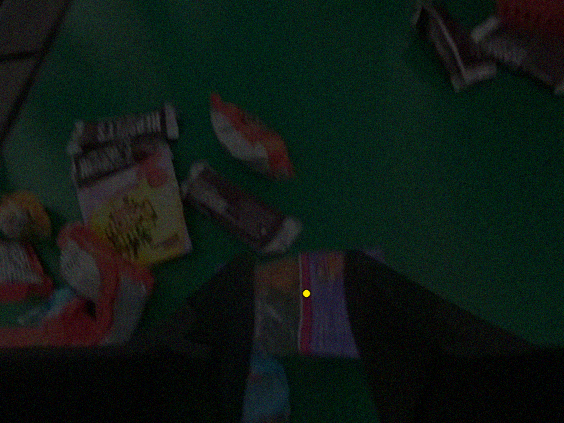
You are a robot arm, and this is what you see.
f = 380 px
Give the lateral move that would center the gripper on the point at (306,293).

1.1 cm to the right, roughly.

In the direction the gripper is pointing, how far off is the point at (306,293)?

About 6.4 cm, forward only.

